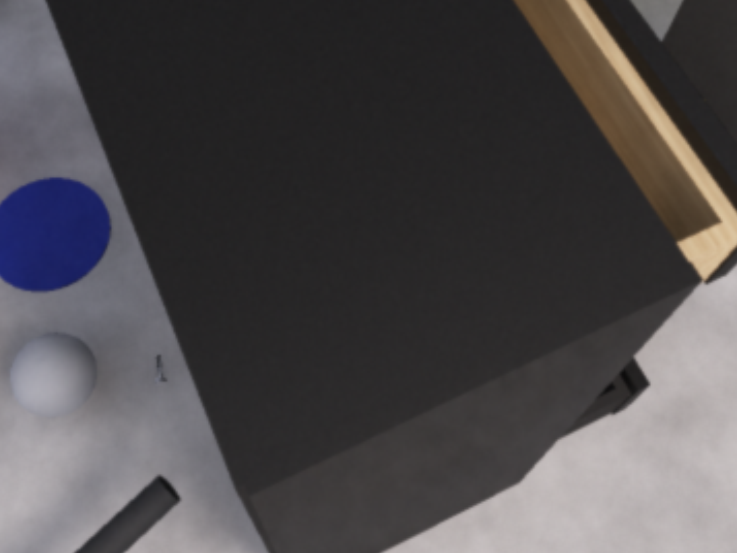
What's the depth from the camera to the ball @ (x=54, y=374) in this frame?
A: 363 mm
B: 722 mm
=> B
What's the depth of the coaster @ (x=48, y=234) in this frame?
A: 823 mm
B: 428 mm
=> A
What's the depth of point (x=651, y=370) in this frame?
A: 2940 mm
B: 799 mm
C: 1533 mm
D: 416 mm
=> B
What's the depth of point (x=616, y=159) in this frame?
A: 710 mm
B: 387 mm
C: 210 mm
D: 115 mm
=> B
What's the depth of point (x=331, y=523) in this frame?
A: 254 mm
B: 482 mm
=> B
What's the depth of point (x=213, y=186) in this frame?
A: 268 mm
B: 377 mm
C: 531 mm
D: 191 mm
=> B
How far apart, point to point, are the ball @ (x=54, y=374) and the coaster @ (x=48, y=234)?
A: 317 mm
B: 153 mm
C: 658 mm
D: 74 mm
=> B
